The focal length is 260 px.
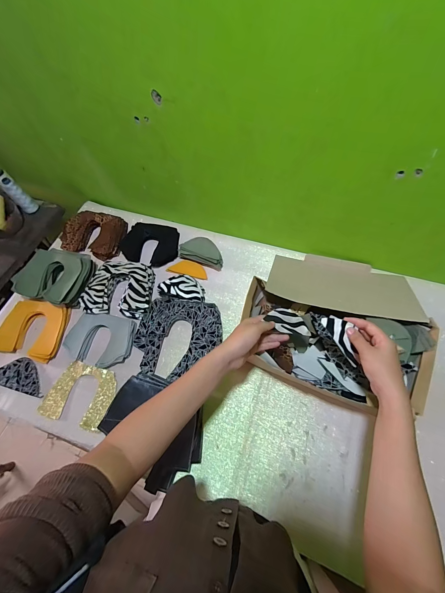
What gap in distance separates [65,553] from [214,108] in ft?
2.027

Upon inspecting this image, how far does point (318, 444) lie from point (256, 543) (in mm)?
280

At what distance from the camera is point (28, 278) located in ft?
2.179

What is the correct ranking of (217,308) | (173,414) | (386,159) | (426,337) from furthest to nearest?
(217,308)
(426,337)
(386,159)
(173,414)

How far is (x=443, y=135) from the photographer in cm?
38.3

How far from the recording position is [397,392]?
34.9 cm

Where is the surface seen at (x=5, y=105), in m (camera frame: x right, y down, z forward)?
(-0.509, -0.447, 0.614)

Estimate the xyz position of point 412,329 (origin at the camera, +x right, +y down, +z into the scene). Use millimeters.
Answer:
(373, 65, 511)

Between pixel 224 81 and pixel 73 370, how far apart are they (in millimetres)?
647

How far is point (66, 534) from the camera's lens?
21.8 cm

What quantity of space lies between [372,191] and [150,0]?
46.0 cm

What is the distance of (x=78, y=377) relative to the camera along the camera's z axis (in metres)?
0.595

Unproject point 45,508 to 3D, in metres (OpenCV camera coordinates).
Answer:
(-0.149, 0.179, 0.221)

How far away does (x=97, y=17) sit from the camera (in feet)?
1.351

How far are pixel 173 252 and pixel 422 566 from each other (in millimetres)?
694

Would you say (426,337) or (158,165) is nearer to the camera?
(426,337)

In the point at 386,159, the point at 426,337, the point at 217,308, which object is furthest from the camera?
the point at 217,308

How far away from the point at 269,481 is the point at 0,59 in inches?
37.98

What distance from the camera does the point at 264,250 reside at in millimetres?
721

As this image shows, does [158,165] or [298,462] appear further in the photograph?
[158,165]

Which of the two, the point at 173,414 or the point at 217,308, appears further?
the point at 217,308

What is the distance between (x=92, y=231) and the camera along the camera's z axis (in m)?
0.769

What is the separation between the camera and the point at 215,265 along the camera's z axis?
67.9cm
